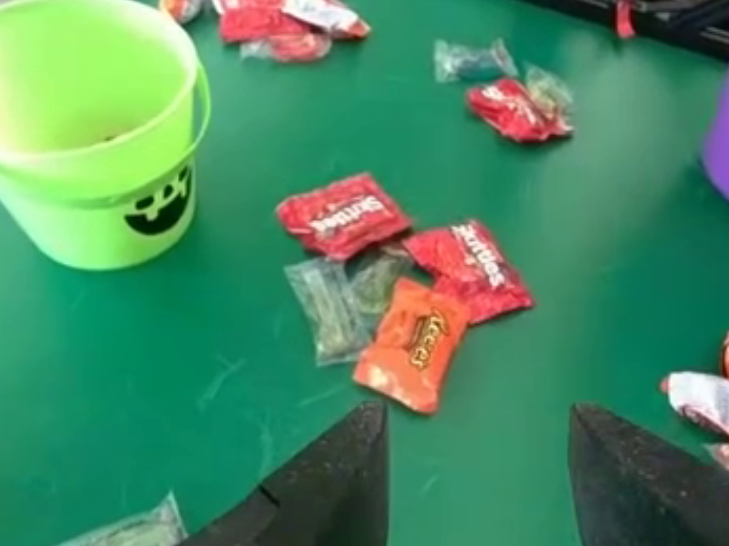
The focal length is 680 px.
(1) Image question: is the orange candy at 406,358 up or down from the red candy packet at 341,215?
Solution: Down.
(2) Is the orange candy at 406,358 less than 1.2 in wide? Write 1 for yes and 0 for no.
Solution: 0
